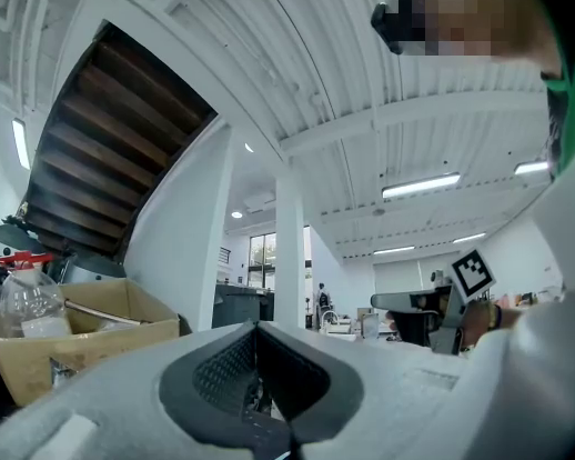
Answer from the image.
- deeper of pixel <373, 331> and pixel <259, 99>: Pixel <373, 331>
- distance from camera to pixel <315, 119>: 1.64 metres
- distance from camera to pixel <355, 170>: 2.35 metres
